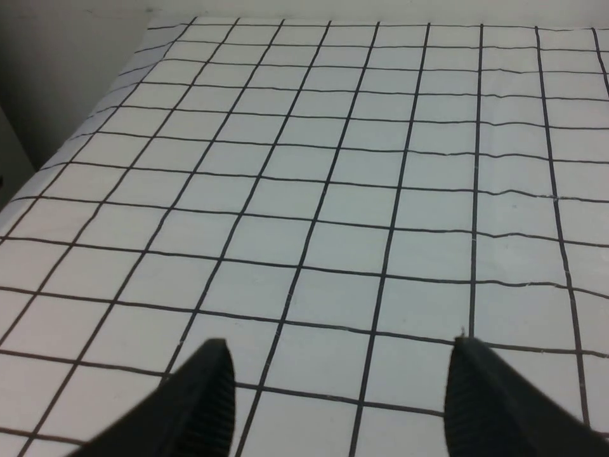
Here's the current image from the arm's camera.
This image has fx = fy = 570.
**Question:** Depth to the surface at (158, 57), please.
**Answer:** roughly 54.7 cm

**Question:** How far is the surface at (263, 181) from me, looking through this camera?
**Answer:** roughly 39.1 cm

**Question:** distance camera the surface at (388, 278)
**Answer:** roughly 31.4 cm

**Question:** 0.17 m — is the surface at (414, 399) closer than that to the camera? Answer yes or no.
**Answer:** no

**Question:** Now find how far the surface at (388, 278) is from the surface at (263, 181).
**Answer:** roughly 12.3 cm

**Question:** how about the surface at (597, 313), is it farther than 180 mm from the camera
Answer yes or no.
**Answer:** yes

